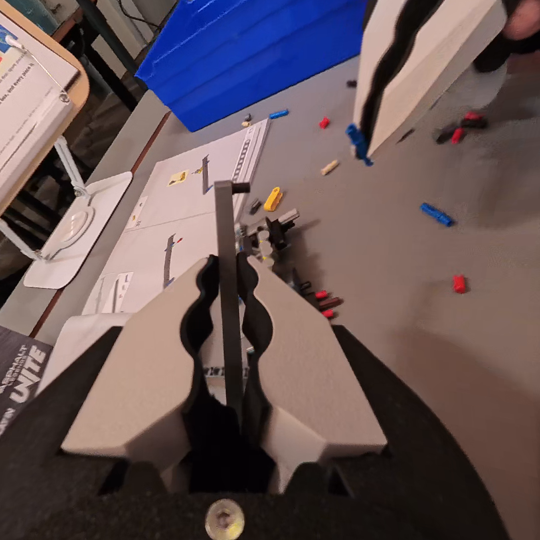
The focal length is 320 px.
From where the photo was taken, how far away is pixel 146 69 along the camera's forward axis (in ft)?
1.435

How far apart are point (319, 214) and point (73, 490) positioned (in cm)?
25.5

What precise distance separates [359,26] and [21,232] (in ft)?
6.286

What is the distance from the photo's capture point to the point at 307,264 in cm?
25.5

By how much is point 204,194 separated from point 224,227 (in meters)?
0.251

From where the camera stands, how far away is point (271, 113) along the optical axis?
0.411 metres

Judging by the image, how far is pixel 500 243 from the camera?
0.203m

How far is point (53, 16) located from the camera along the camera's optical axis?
3.605 meters

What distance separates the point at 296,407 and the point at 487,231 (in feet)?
0.627

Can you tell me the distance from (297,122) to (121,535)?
0.385 m

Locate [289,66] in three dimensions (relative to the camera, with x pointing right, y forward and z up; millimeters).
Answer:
(18, 400, 232)

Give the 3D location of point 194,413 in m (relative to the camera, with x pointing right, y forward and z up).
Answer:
(-0.018, 0.068, -0.032)

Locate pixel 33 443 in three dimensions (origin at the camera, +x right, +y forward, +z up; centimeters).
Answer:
(-4.7, 5.6, -3.5)

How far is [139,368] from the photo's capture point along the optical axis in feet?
0.249

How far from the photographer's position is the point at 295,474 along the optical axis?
57mm

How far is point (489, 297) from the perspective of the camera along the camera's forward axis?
0.617ft

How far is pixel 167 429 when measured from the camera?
2.46 inches
